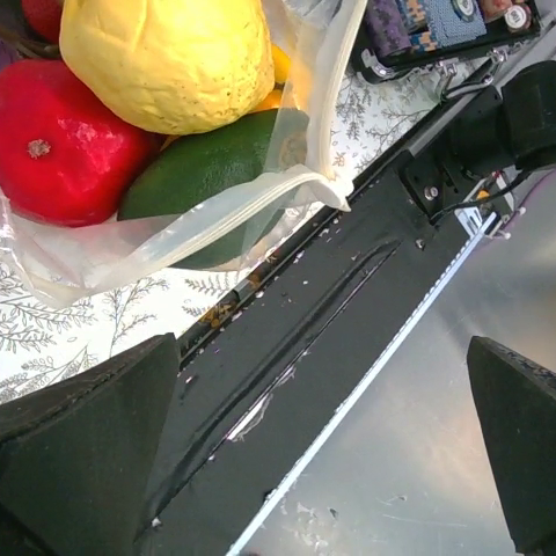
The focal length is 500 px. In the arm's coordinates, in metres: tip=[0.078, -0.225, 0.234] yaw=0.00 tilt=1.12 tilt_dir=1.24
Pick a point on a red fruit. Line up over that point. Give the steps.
Red fruit: pixel (64, 153)
Going straight down, the gripper lands at: (135, 349)
Error right in the image ≈ -0.065 m
Error up in the image ≈ 0.075 m
Image right, in the arm's axes = (cos(yaw), sin(yaw)) = (cos(0.00), sin(0.00)) = (1.000, 0.000)
Image up, in the arm's axes = (-sin(yaw), cos(yaw)) = (0.000, 1.000)
Move = error right * image right + error up * image up = -0.065 * (1.000, 0.000) + 0.075 * (0.000, 1.000) = (-0.065, 0.075) m
Goal = tip + move = (0.078, -0.225) + (-0.065, 0.075) = (0.013, -0.150) m
Distance to move = sqrt((-0.065)^2 + 0.075^2) = 0.099 m
Lined up already (within 0.02 m)? 0.099 >= 0.02, so no
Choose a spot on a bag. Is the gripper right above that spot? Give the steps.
Bag: pixel (309, 37)
Going straight down, the gripper lands at: (135, 349)
Error right in the image ≈ 0.004 m
Error up in the image ≈ 0.111 m
Image right, in the arm's axes = (cos(yaw), sin(yaw)) = (cos(0.00), sin(0.00)) = (1.000, 0.000)
Image up, in the arm's axes = (-sin(yaw), cos(yaw)) = (0.000, 1.000)
Move = error right * image right + error up * image up = 0.004 * (1.000, 0.000) + 0.111 * (0.000, 1.000) = (0.004, 0.111) m
Goal = tip + move = (0.078, -0.225) + (0.004, 0.111) = (0.082, -0.114) m
Distance to move = sqrt(0.004^2 + 0.111^2) = 0.111 m
Lined up (within 0.02 m)? 0.111 >= 0.02, so no
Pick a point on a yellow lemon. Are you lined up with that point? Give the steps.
Yellow lemon: pixel (170, 57)
Going straight down, the gripper lands at: (135, 349)
Error right in the image ≈ -0.040 m (measured in the arm's xy plane; from this camera angle, the point appears right of the landing spot)
Error up in the image ≈ 0.097 m
Image right, in the arm's axes = (cos(yaw), sin(yaw)) = (cos(0.00), sin(0.00)) = (1.000, 0.000)
Image up, in the arm's axes = (-sin(yaw), cos(yaw)) = (0.000, 1.000)
Move = error right * image right + error up * image up = -0.040 * (1.000, 0.000) + 0.097 * (0.000, 1.000) = (-0.040, 0.097) m
Goal = tip + move = (0.078, -0.225) + (-0.040, 0.097) = (0.038, -0.128) m
Distance to move = sqrt((-0.040)^2 + 0.097^2) = 0.105 m
Lined up (within 0.02 m)? 0.105 >= 0.02, so no
